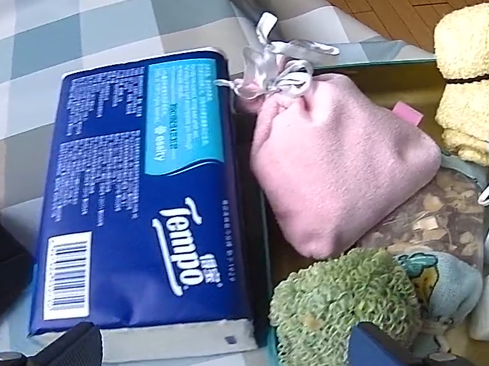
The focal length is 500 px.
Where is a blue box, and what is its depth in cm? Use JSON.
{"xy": [141, 242], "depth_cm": 20.4}
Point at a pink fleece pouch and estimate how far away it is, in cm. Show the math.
Pixel: (336, 162)
Endpoints: (269, 204), (385, 108)
Span in the image = √((385 - 269)² + (204 - 108)²) = 151 px
Real span ≈ 7.2 cm
Depth = focal length · real span / span in the image = 500 · 7.2 / 151 = 23.8 cm
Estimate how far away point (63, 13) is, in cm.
38.8
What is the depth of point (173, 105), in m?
0.240
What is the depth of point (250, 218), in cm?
23.5
